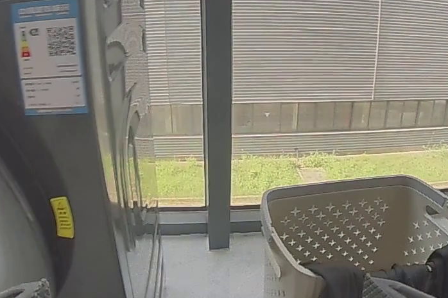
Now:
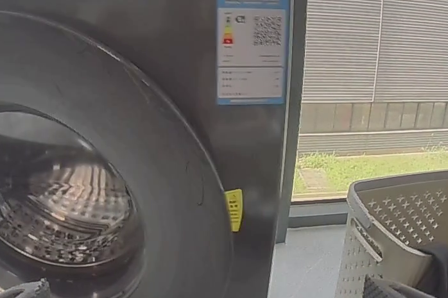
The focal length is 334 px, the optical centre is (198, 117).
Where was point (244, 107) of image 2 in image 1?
[55, 116]
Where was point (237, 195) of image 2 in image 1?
[63, 202]
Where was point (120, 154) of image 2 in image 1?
out of view
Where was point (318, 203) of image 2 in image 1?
hidden
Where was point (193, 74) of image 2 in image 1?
[2, 87]
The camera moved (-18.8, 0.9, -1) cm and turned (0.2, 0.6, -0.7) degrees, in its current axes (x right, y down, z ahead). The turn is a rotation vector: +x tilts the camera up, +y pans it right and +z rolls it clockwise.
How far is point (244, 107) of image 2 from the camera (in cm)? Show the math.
In image 1: (55, 116)
Lens distortion: too large to triangulate
Depth ≈ 31.6 cm
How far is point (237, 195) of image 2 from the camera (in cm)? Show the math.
In image 1: (63, 202)
Lens distortion: too large to triangulate
Depth ≈ 34.8 cm
